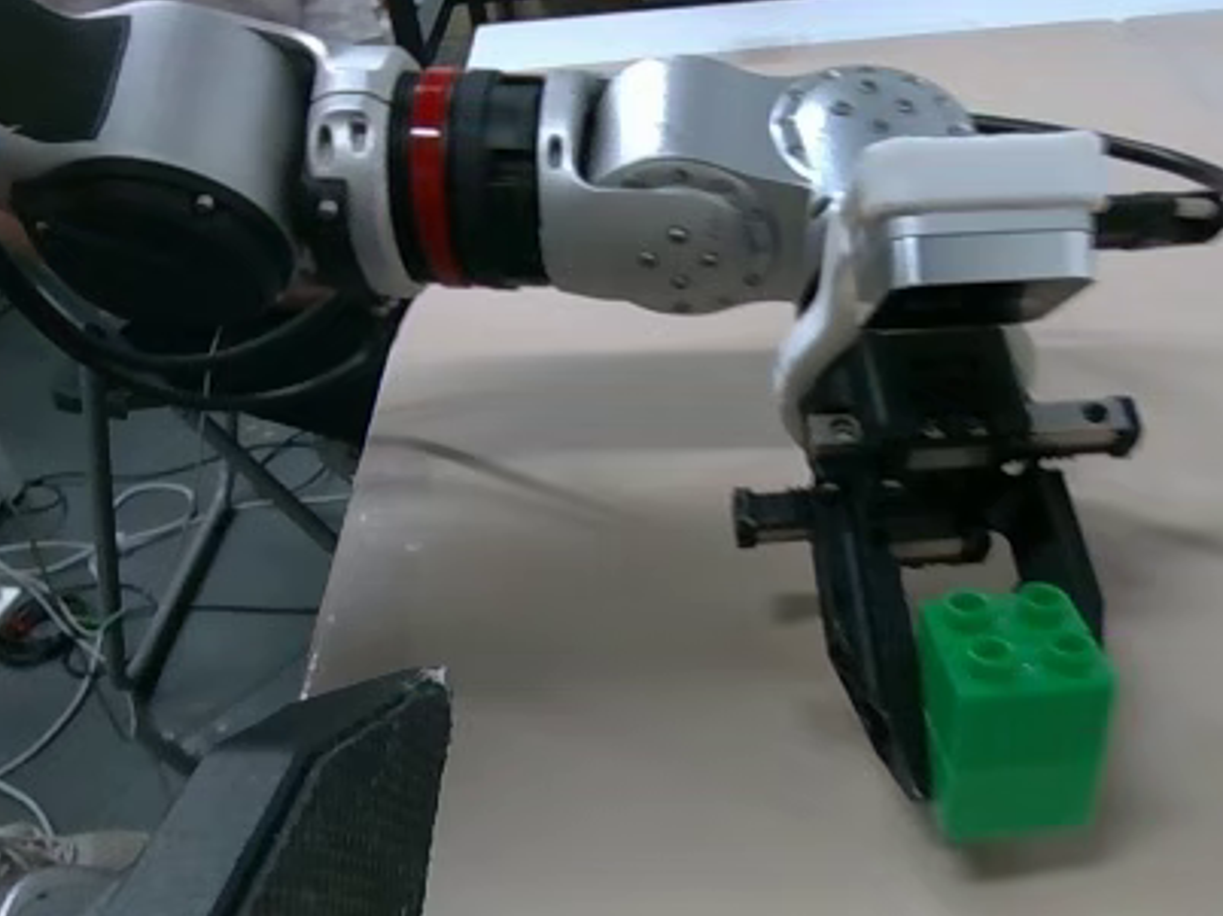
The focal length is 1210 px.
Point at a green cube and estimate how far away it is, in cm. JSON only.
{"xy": [1020, 686], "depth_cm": 22.4}
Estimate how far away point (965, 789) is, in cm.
23.6
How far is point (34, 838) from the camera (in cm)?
109.5
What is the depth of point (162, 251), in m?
0.293
